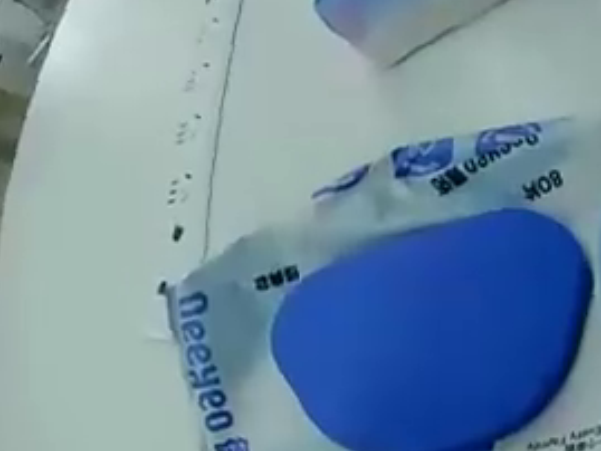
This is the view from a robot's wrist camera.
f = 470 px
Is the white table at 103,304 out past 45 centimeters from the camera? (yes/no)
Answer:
No.
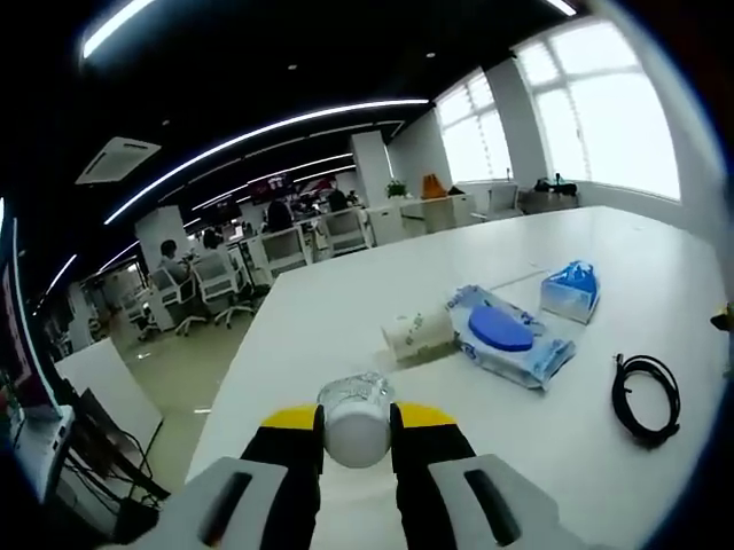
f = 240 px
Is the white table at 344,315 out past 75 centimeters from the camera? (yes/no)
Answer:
No.
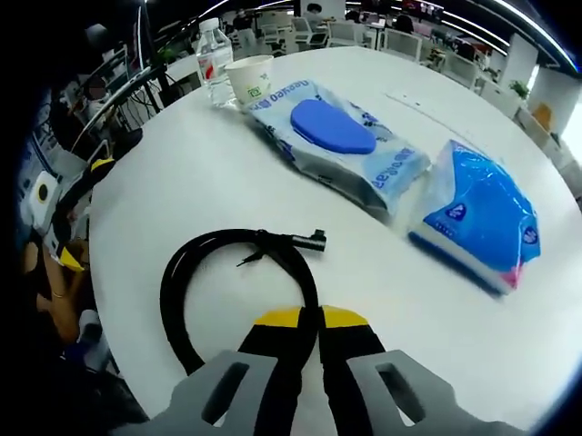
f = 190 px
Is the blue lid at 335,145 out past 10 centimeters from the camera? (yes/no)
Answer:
Yes.
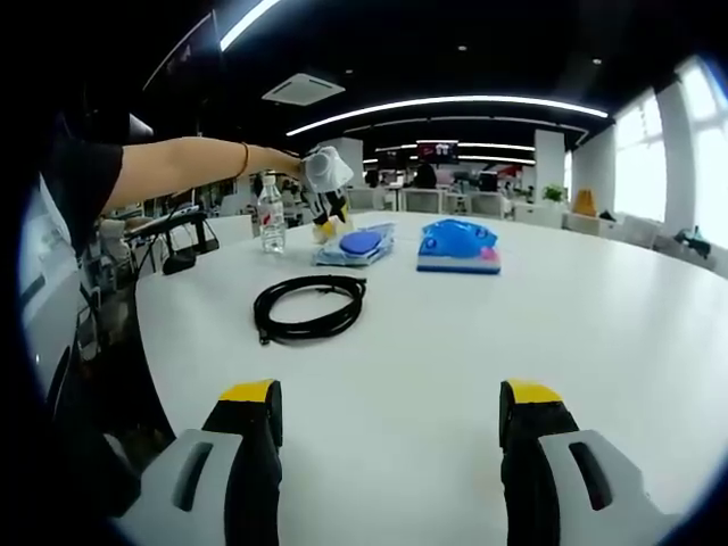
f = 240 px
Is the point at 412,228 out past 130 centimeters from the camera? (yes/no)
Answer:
No.
